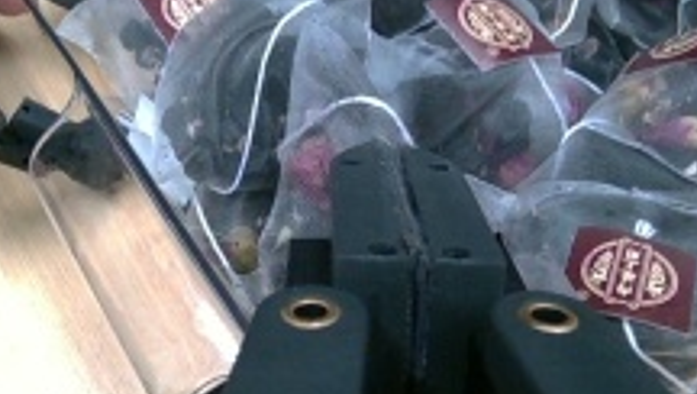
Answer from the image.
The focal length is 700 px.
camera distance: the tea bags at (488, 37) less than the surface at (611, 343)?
no

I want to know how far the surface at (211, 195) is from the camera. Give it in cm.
13.5 cm

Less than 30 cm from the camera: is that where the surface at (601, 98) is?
yes

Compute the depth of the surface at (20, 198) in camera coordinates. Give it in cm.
23.8 cm

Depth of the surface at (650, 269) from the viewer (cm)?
11.7 cm

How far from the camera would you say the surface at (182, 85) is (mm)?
138 mm

